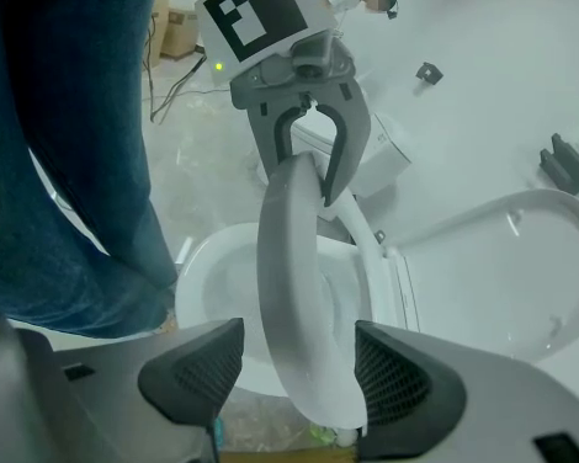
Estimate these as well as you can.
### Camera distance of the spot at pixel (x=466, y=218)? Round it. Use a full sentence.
In this image, the depth of the spot at pixel (x=466, y=218) is roughly 36 cm.

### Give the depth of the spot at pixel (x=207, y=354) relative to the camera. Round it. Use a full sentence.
Along the camera's viewing axis, the spot at pixel (x=207, y=354) is 8 cm out.

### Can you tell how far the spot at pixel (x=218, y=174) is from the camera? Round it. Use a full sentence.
From the viewpoint of this photo, the spot at pixel (x=218, y=174) is 95 cm away.

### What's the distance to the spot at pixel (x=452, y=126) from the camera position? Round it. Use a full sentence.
Along the camera's viewing axis, the spot at pixel (x=452, y=126) is 70 cm out.

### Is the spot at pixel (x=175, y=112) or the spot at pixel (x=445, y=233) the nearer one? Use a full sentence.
Looking at the spot at pixel (x=175, y=112) and the spot at pixel (x=445, y=233), the camera sits closer to the spot at pixel (x=445, y=233).

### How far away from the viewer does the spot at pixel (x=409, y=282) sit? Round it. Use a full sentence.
The distance from the camera to the spot at pixel (x=409, y=282) is 45 cm.

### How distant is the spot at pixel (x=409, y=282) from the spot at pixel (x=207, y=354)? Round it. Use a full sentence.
As the crow flies, the spot at pixel (x=207, y=354) to the spot at pixel (x=409, y=282) is 53 cm.

